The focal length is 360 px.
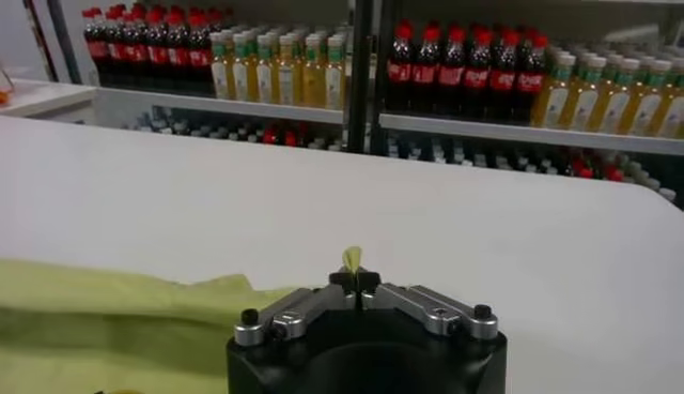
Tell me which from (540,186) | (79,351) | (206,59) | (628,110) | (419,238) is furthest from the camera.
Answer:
(206,59)

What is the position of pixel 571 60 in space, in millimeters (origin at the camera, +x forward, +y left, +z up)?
(914, -587, 366)

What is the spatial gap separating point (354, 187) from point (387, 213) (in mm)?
72

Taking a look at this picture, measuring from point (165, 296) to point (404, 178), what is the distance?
1.139ft

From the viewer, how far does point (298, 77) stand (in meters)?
1.066

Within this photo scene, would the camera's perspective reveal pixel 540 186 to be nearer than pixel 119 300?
No

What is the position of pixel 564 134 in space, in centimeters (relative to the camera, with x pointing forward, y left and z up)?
(95.6, -59.5, 18.2)

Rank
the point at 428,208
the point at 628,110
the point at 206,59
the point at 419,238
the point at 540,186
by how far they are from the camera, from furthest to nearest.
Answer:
1. the point at 206,59
2. the point at 628,110
3. the point at 540,186
4. the point at 428,208
5. the point at 419,238

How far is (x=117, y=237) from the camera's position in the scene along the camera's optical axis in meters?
0.371

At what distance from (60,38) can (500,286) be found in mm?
2268

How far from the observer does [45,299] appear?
0.277m

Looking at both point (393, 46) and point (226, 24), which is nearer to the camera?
point (393, 46)

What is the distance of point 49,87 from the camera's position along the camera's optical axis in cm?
90.7

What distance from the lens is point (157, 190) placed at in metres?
0.460

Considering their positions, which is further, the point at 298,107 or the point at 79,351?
the point at 298,107

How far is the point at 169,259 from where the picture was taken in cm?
34.3

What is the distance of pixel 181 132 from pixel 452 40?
946 millimetres

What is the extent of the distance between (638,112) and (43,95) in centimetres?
149.7

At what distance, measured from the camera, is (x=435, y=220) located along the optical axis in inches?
16.81

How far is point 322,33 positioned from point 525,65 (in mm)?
589

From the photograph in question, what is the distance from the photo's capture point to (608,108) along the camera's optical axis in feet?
3.074

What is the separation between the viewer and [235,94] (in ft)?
3.664

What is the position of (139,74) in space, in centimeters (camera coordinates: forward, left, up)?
(114.3, 67.1, 41.2)
